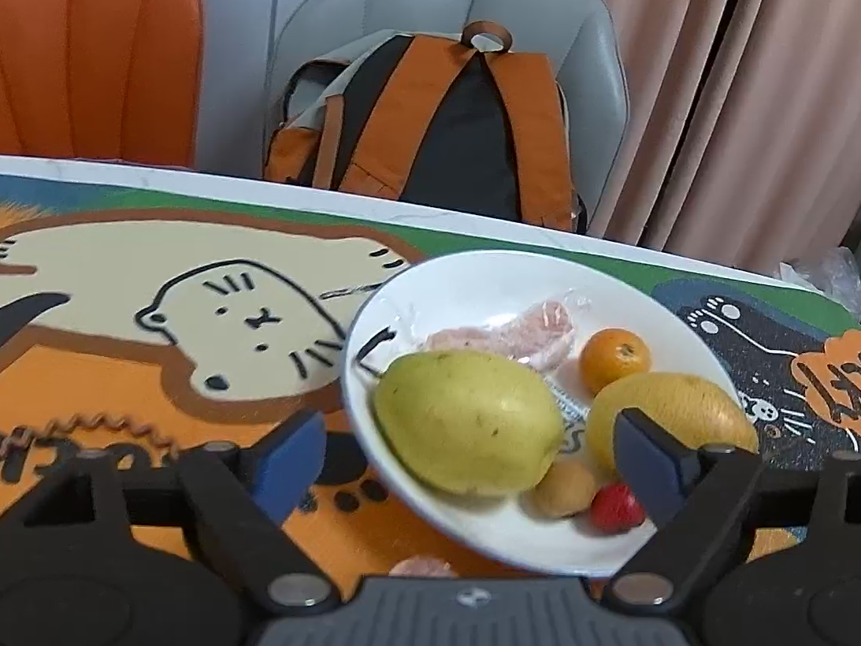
**the yellow fruit at (470,420), width
[A] 26 mm
[B] 53 mm
[C] 37 mm
[D] 75 mm**
[D] 75 mm

**Guess how far the backpack is from the lens.
[A] 297 mm
[B] 136 mm
[C] 652 mm
[D] 62 mm**
[C] 652 mm

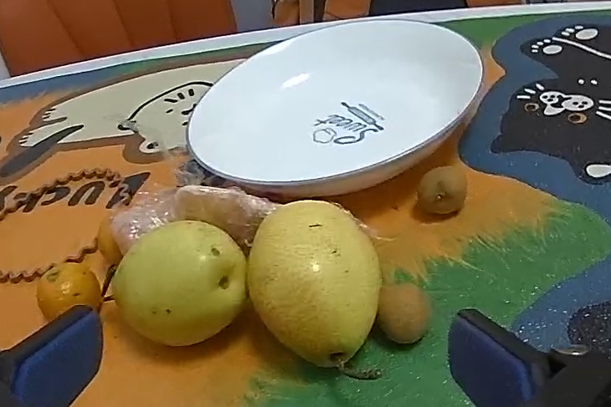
**the small longan at (402,308), width
[A] 51 mm
[B] 12 mm
[C] 24 mm
[D] 6 mm**
[C] 24 mm

**Guess how far the small longan at (402,308) is from the lens.
[A] 143 mm
[B] 274 mm
[C] 75 mm
[D] 39 mm**
[B] 274 mm

